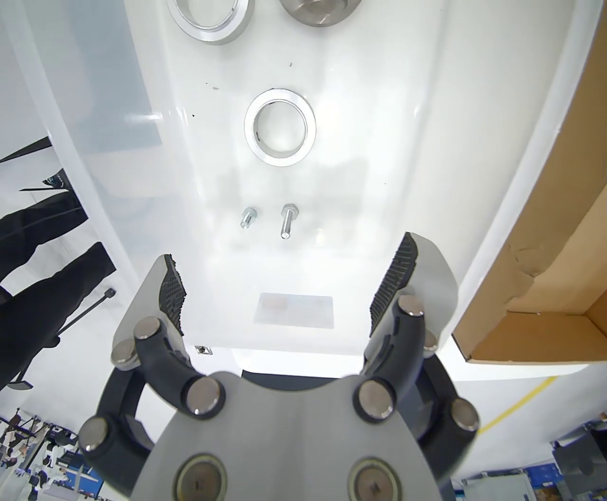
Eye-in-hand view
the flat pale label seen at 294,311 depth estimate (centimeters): 17.8
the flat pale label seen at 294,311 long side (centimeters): 6.0
